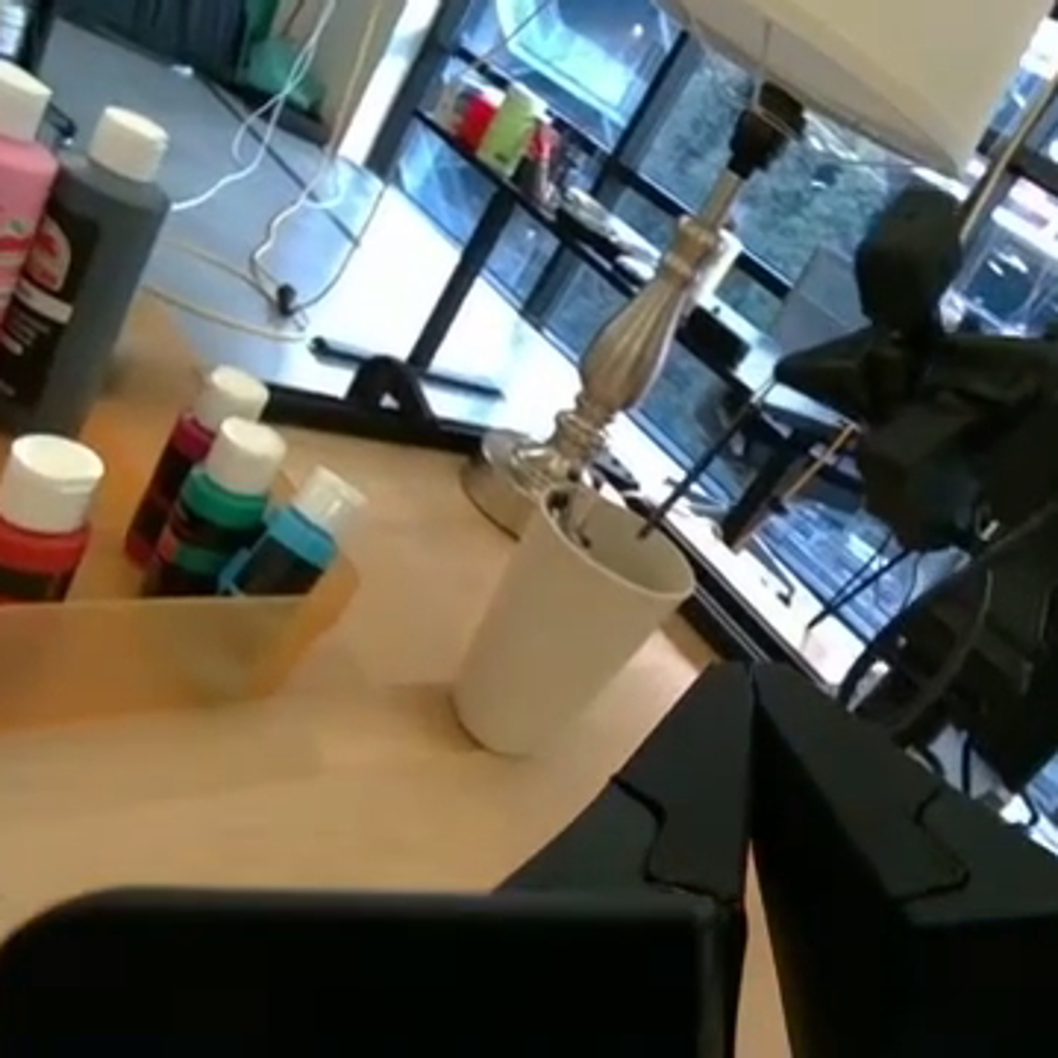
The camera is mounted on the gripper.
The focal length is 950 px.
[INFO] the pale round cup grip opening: 2.7 inches
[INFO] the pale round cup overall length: 5.2 inches
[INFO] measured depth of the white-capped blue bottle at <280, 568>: 15.5 inches
